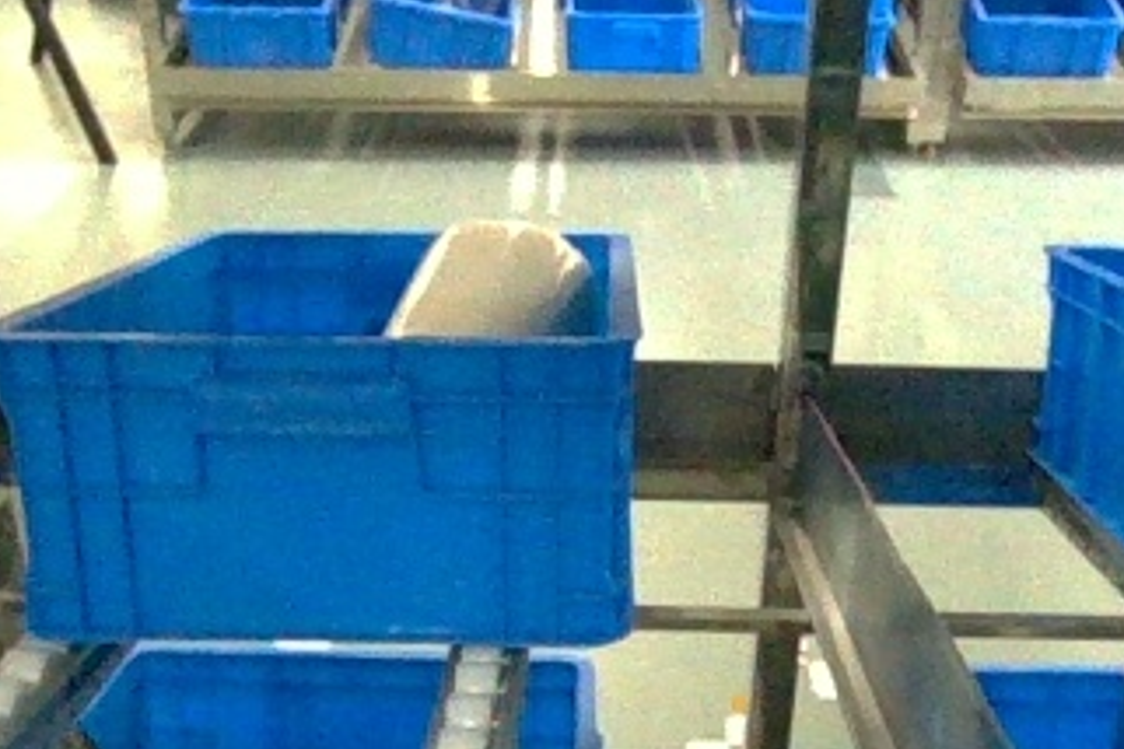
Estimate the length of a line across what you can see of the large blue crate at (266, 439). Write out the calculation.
Real span ≈ 30.7 cm
Edges: (15, 439), (632, 439)
Span in the image = 632 − 15 = 617 px
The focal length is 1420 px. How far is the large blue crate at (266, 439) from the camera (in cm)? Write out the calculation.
Distance = focal length × real span / span in the image = 1420 × 30.7 / 617 = 70.7 cm
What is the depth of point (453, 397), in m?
0.689
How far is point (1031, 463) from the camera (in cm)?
112.2
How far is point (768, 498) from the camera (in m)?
1.101
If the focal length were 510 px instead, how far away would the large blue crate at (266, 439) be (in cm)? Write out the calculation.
Distance = focal length × real span / span in the image = 510 × 30.7 / 617 = 25.4 cm
